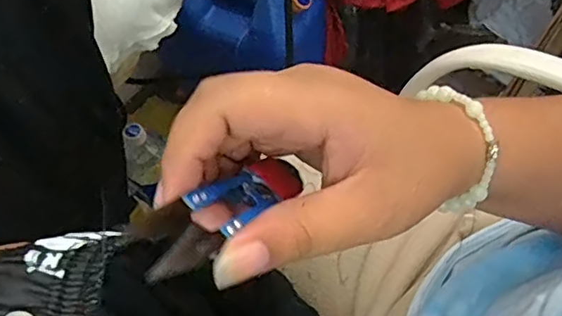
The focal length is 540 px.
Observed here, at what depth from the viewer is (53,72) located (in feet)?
1.12

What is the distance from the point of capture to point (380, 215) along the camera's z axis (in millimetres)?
196

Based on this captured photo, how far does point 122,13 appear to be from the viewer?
401 mm

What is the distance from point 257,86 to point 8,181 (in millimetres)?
231

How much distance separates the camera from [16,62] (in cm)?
32.2

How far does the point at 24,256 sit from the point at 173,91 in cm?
89.8

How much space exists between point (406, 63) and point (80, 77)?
0.77 meters

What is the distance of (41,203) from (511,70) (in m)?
0.37

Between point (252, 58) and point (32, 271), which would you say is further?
point (252, 58)

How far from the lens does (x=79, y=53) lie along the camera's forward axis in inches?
13.53

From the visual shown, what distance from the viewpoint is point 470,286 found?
338 millimetres

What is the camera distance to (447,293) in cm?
34.1

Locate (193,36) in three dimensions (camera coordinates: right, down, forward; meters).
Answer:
(-0.145, -0.205, 0.914)

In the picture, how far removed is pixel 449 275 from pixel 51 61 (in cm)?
28.5

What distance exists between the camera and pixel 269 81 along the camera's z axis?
0.612 feet

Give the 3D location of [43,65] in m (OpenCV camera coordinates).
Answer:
(-0.142, -0.056, 0.334)

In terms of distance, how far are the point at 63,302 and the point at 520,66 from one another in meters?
0.40

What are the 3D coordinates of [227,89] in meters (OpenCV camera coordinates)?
(-0.017, -0.023, 0.181)

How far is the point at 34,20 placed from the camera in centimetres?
31.7
